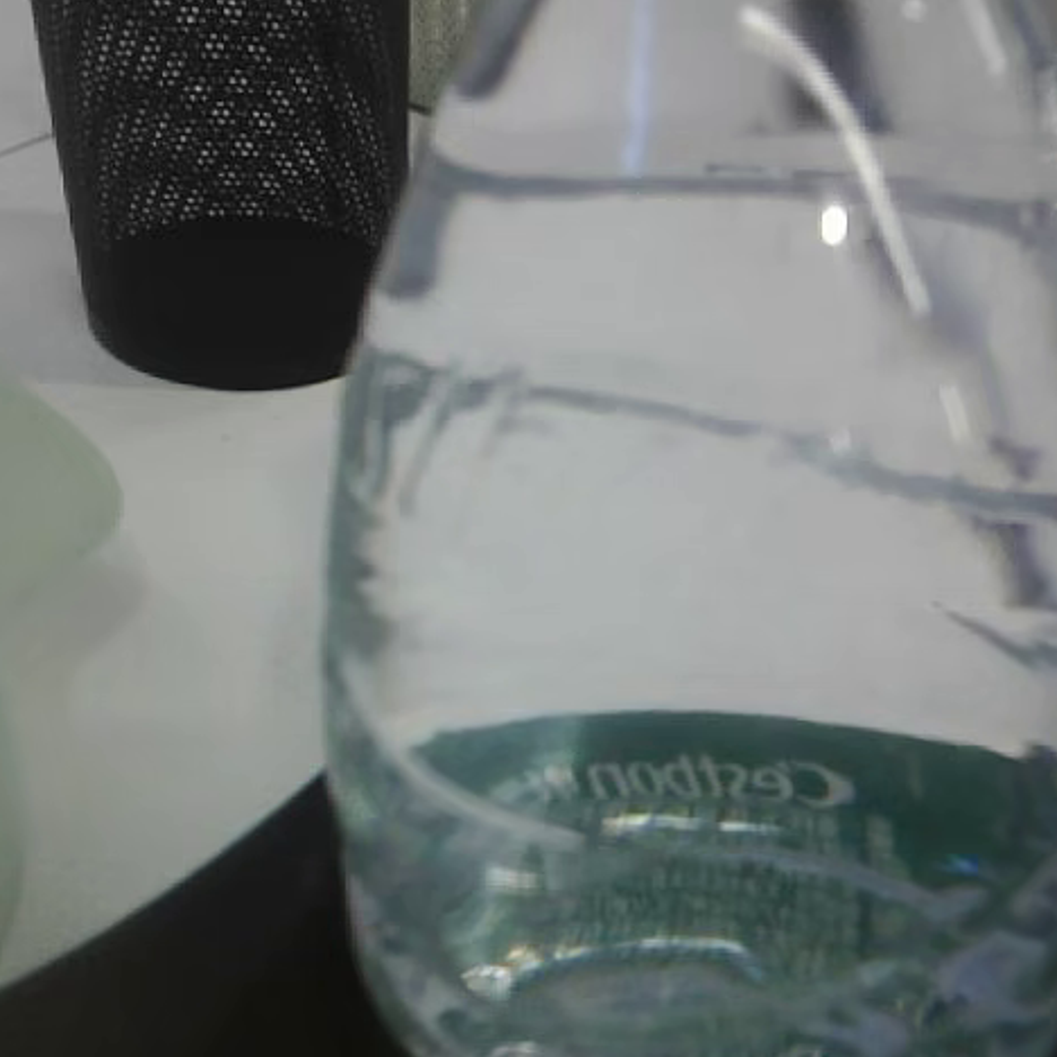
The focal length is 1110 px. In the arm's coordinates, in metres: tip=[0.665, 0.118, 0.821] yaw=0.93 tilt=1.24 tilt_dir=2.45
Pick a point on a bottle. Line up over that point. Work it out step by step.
Bottle: at (730, 635)
Where the gripper would land: (625, 1051)
Error right in the picture ≈ 0.017 m
Error up in the picture ≈ 0.084 m
Picture right, in the arm's axes = (cos(yaw), sin(yaw)) = (cos(0.93), sin(0.93)) = (0.598, 0.802)
Picture up, in the arm's axes = (-sin(yaw), cos(yaw)) = (-0.802, 0.598)
Move = error right · picture right + error up · picture up = 0.017 · (0.598, 0.802) + 0.084 · (-0.802, 0.598) = (-0.057, 0.064) m
Target = tip + move = (0.665, 0.118) + (-0.057, 0.064) = (0.608, 0.182) m
Length of the move = √((-0.057)² + 0.064²) = 0.086 m
Lined up to begin with (within 0.02 m)? 0.086 ≥ 0.02, so no
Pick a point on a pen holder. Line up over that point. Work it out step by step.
Pen holder: at (229, 120)
Where the gripper would land: (625, 1051)
Error right in the picture ≈ -0.099 m
Error up in the picture ≈ 0.151 m
Picture right, in the arm's axes = (cos(yaw), sin(yaw)) = (cos(0.93), sin(0.93)) = (0.598, 0.802)
Picture up, in the arm's axes = (-sin(yaw), cos(yaw)) = (-0.802, 0.598)
Move = error right · picture right + error up · picture up = -0.099 · (0.598, 0.802) + 0.151 · (-0.802, 0.598) = (-0.180, 0.011) m
Target = tip + move = (0.665, 0.118) + (-0.180, 0.011) = (0.485, 0.129) m
Length of the move = √((-0.180)² + 0.011²) = 0.180 m
Lined up to begin with (within 0.02 m)? 0.180 ≥ 0.02, so no
